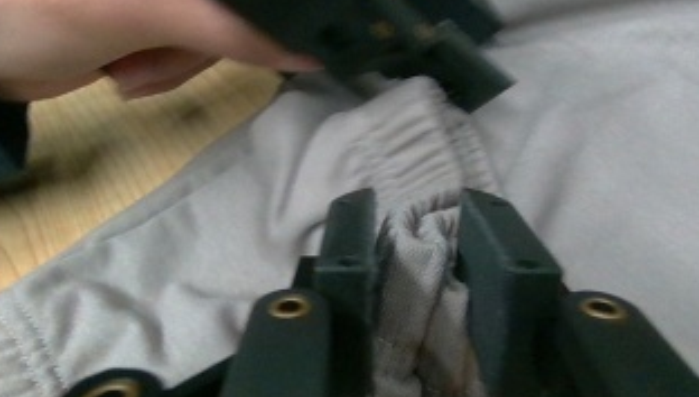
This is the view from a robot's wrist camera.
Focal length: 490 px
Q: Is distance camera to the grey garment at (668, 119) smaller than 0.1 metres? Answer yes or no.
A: No.
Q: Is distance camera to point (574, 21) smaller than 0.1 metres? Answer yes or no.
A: No.
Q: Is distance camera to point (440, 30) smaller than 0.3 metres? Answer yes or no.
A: Yes.
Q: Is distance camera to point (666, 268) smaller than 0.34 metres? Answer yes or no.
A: Yes.
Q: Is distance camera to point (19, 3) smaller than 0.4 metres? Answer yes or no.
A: Yes.
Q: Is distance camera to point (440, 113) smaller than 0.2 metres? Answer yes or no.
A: Yes.
